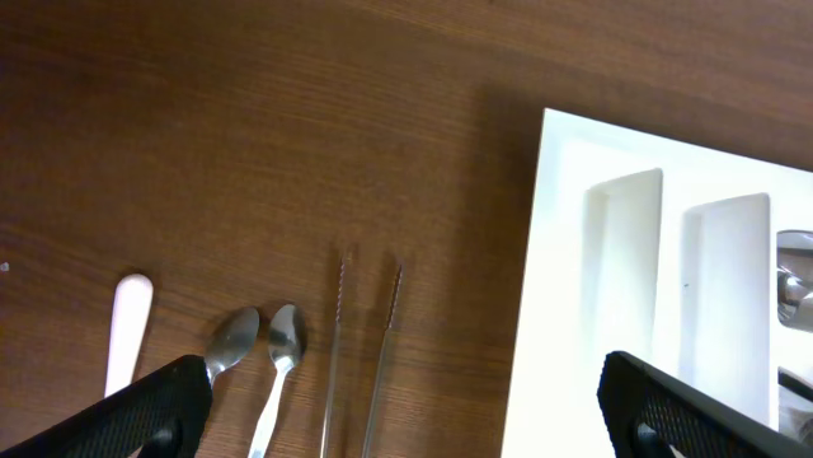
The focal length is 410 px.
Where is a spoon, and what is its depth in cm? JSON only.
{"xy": [235, 335], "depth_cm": 26.9}
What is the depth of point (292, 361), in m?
0.272
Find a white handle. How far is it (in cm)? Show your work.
Pixel: (134, 290)
Edges: (110, 333), (142, 338)
Apparent size = sqrt((142 - 110)^2 + (338 - 333)^2) = 32 px
Physical size ≈ 2.0 cm
Distance from the camera = focal length * physical size / apparent size = 410 * 2.0 / 32 = 25.6 cm
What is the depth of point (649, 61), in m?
0.364
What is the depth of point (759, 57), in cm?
38.0
